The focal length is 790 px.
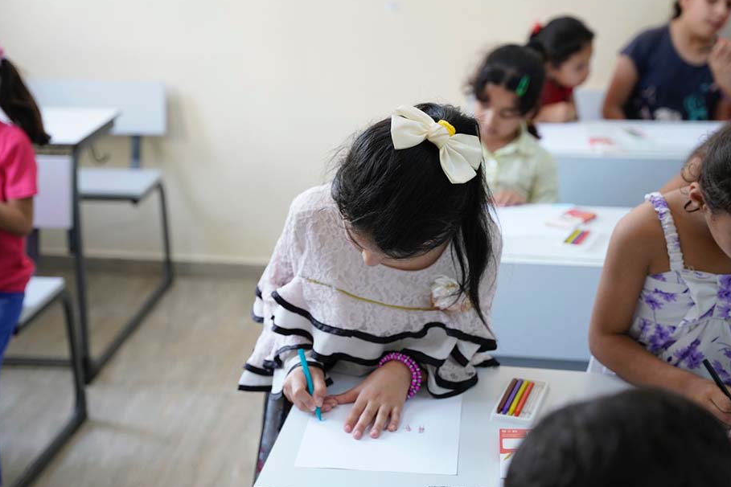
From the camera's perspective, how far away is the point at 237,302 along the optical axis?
10.2 ft

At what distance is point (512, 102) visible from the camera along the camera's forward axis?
2129 mm

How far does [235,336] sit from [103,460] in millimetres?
766

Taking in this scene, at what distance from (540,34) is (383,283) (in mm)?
1689

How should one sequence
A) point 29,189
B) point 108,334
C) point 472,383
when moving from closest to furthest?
point 472,383 → point 29,189 → point 108,334

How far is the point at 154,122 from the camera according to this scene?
305 centimetres

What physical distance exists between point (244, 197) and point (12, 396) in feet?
3.93

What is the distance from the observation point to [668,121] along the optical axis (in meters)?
2.76

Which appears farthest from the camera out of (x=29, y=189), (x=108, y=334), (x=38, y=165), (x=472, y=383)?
(x=108, y=334)

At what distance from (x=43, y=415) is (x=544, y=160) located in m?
1.64

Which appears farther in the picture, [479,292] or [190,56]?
[190,56]

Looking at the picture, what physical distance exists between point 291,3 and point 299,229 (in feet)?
6.14

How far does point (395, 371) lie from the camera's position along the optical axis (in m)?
1.25

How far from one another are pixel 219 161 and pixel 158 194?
11.6 inches

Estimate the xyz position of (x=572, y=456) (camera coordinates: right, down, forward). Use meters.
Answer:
(0.15, 0.15, 0.56)

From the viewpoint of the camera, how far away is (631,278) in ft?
4.29

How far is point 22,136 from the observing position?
6.33ft

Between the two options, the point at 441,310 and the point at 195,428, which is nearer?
the point at 441,310

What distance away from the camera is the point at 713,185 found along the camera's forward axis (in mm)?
1148

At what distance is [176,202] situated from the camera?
325cm

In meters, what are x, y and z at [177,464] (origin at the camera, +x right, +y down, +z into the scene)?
(-0.52, 0.60, 2.15)

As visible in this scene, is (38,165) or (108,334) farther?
(108,334)

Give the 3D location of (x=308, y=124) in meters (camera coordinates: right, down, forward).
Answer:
(-0.23, -0.47, 3.10)
